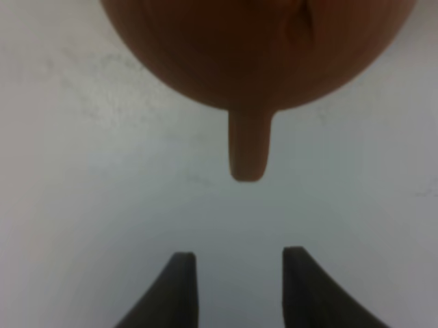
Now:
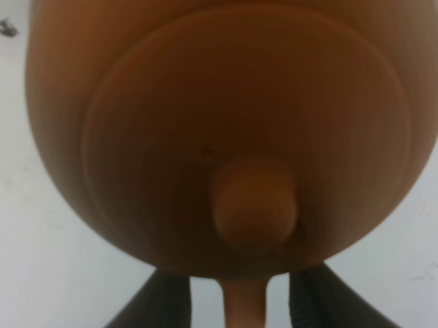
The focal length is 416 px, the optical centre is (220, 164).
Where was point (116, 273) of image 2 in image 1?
[143, 176]
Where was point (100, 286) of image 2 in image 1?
[127, 189]
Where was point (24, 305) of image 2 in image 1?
[55, 205]
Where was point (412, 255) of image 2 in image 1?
[420, 174]
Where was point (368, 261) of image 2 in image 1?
[378, 178]
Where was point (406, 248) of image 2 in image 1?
[414, 165]
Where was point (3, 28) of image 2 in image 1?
out of view
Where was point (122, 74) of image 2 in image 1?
out of view
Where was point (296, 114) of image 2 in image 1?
out of view
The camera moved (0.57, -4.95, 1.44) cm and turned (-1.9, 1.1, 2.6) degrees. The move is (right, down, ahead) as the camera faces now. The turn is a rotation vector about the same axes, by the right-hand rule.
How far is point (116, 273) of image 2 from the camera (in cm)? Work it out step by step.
Same point in image 1: (143, 176)
Lens distortion: small
Corrected for the turn = (143, 176) rotated by (1.9, -1.1, -2.6) degrees = (135, 166)
Disparity in y = 166 - 273 = -107 px
Pixels from centre = 166 - 164 = 2 px
Depth = (focal length × move down - pixels from centre × move ahead) / disparity = (416 × (-4.95) - 2 × 1.44) / (-107) = (-2059.2 - 2.88) / (-107) = -2062.08 / (-107) = 19.3 cm
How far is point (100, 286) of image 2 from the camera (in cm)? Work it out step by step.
Same point in image 1: (127, 189)
Lens distortion: small
Corrected for the turn = (127, 189) rotated by (1.9, -1.1, -2.6) degrees = (120, 180)
Disparity in y = 180 - 286 = -106 px
Pixels from centre = 180 - 164 = 16 px
Depth = (focal length × move down - pixels from centre × move ahead) / disparity = (416 × (-4.95) - 16 × 1.44) / (-106) = (-2059.2 - 23.04) / (-106) = -2082.24 / (-106) = 19.6 cm
